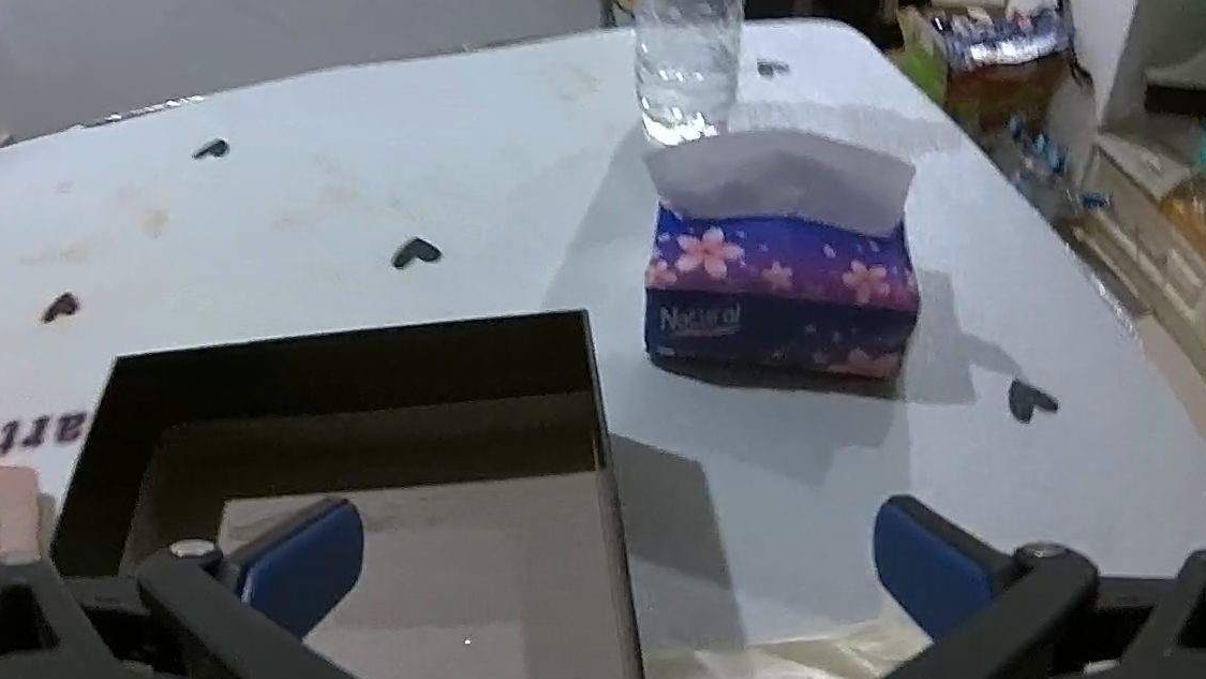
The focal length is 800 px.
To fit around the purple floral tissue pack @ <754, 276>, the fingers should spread 4 inches.
